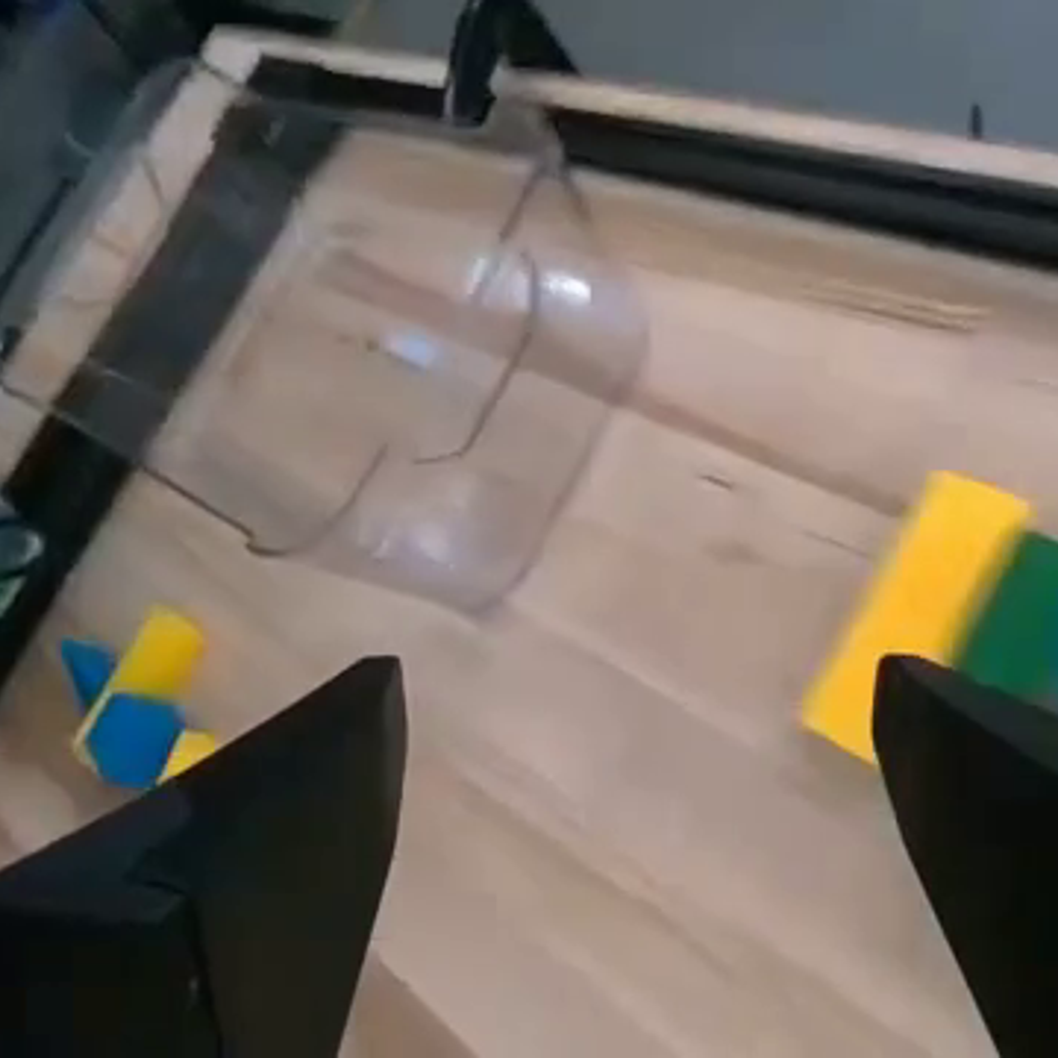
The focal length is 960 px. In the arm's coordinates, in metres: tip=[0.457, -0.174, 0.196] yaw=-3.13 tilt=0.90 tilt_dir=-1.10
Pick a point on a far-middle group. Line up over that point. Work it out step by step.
Far-middle group: pixel (1015, 615)
Where the gripper would land: (955, 854)
Error right in the image ≈ 0.029 m
Error up in the image ≈ 0.063 m
Image right, in the arm's axes = (cos(yaw), sin(yaw)) = (cos(-3.13), sin(-3.13)) = (-1.000, -0.012)
Image up, in the arm's axes = (-sin(yaw), cos(yaw)) = (0.012, -1.000)
Move = error right · image right + error up · image up = 0.029 · (-1.000, -0.012) + 0.063 · (0.012, -1.000) = (-0.028, -0.063) m
Target = tip + move = (0.457, -0.174) + (-0.028, -0.063) = (0.429, -0.237) m
Distance to move = √((-0.028)² + (-0.063)²) = 0.069 m
Lined up before moving (within 0.02 m)? 0.069 ≥ 0.02, so no
